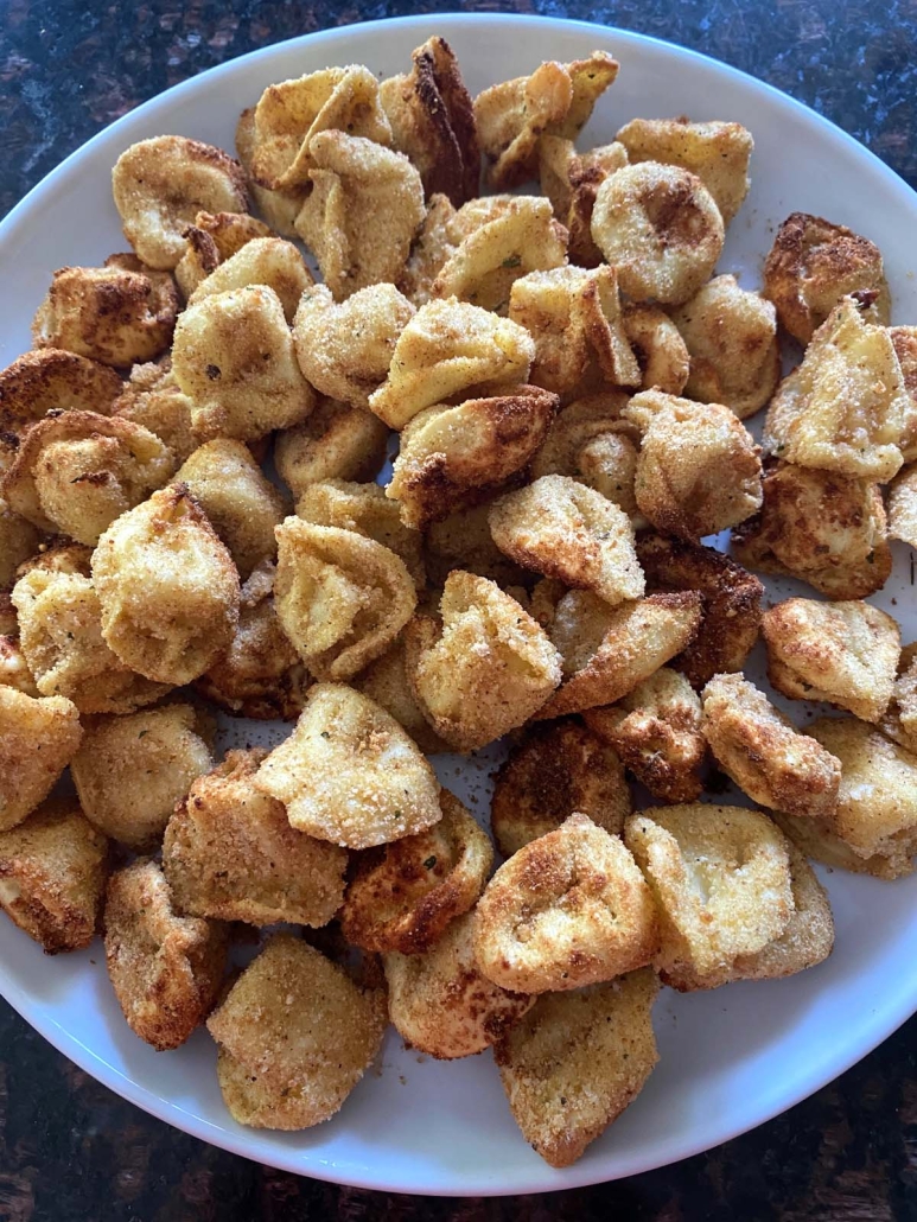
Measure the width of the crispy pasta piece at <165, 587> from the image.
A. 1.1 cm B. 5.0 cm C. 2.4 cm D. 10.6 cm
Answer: C
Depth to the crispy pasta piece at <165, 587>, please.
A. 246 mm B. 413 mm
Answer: A
